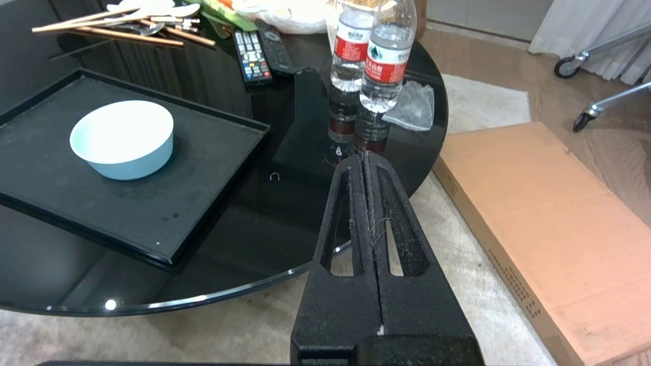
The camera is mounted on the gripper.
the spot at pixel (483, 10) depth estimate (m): 2.01
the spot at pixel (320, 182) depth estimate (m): 0.48
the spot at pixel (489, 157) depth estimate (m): 1.08
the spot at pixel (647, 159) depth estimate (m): 1.26
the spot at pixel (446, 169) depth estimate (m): 1.06
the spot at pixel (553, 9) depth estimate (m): 1.54
